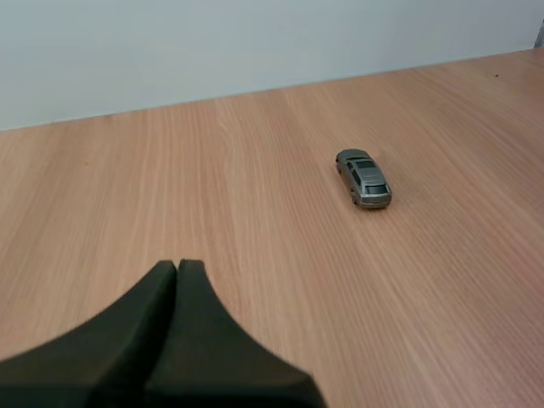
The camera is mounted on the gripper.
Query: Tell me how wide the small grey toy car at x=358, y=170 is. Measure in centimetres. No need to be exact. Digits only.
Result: 3
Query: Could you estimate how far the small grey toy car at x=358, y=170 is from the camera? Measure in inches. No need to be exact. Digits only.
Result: 12
